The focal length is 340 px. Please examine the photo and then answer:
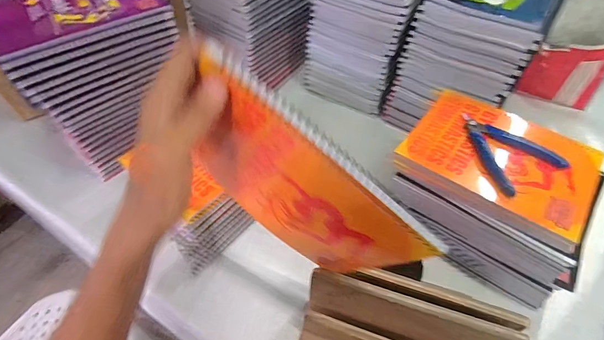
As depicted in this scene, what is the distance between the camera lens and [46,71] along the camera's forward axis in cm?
40.2

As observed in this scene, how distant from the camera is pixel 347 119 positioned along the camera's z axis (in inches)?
26.22

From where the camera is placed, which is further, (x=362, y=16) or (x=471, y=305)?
(x=362, y=16)

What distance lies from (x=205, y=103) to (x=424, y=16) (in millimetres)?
387

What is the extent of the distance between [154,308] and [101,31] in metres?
0.35

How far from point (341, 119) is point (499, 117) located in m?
0.28

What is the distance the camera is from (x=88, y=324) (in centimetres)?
23.7

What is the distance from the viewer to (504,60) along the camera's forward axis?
0.45m

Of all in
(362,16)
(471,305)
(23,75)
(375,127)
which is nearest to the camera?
(471,305)

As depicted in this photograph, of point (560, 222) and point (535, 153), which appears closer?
point (560, 222)

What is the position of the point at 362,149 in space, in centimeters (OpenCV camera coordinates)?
(11.7, -3.9, 66.7)

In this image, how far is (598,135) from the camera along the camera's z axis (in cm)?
63.1

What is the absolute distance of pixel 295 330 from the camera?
410 mm

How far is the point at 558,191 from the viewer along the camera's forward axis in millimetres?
378

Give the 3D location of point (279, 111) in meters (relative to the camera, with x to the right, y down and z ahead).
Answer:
(-0.014, -0.036, 0.209)

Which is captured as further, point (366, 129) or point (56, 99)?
point (366, 129)

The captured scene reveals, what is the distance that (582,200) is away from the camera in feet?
1.21

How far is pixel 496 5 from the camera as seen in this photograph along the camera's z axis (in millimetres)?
447

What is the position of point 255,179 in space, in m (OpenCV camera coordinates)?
(-0.039, 0.008, 0.285)

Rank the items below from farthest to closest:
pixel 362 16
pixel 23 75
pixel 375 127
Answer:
pixel 375 127, pixel 362 16, pixel 23 75

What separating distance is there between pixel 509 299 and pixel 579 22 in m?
0.56

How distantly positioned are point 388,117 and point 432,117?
17.1 cm

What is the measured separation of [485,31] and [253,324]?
0.47 meters
